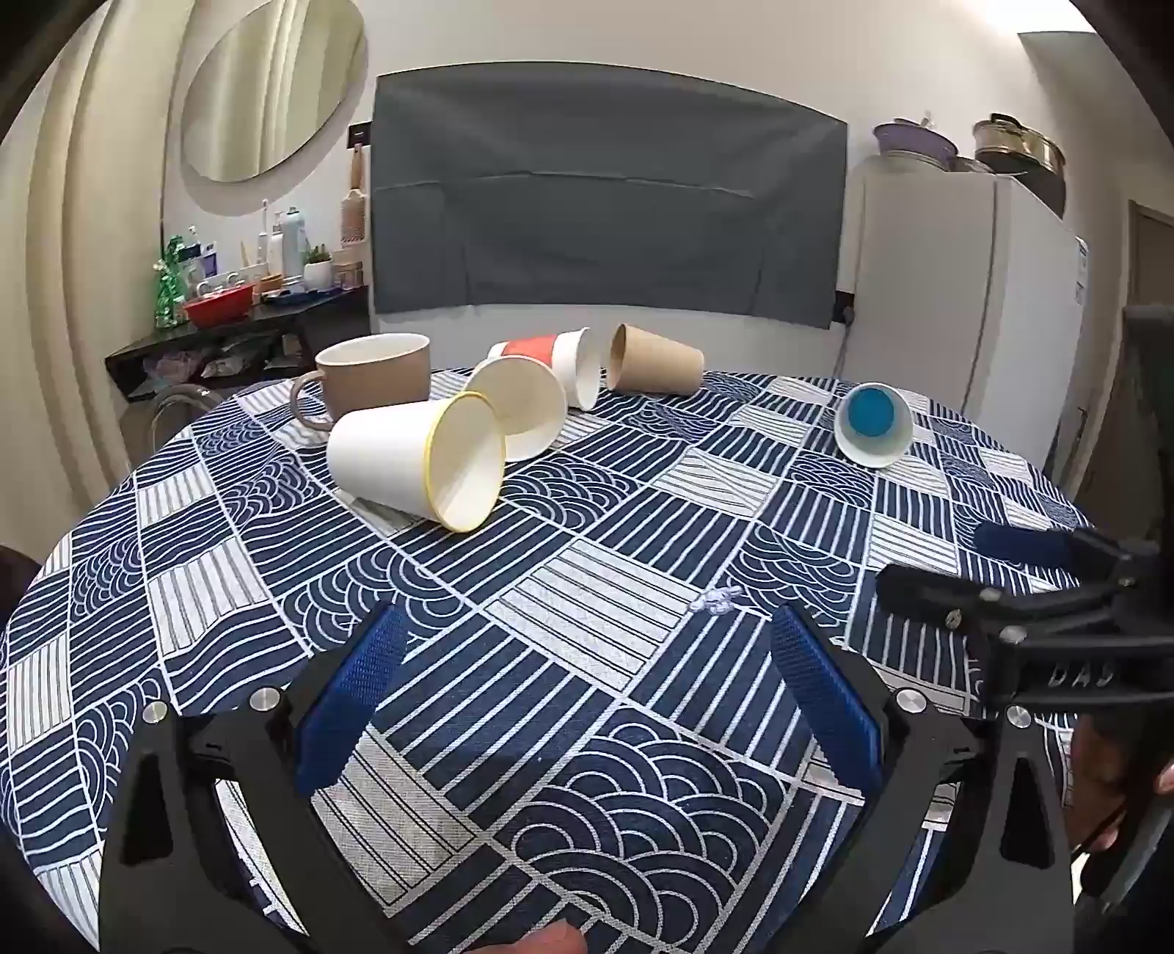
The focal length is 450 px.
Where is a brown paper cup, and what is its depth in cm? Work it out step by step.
Location: (650, 362)
Opposite edges: (653, 393), (660, 336)
Span in the image = sqrt((660 - 653)^2 + (393 - 336)^2) = 57 px
Actual span ≈ 5.6 cm
Depth = focal length * actual span / span in the image = 450 * 5.6 / 57 = 44.2 cm
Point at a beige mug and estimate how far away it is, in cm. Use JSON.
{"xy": [368, 372], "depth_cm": 30.0}
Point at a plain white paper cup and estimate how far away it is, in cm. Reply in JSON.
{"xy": [870, 452], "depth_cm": 36.3}
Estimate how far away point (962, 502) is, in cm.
28.7
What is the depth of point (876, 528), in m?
0.26
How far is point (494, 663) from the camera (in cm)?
16.7
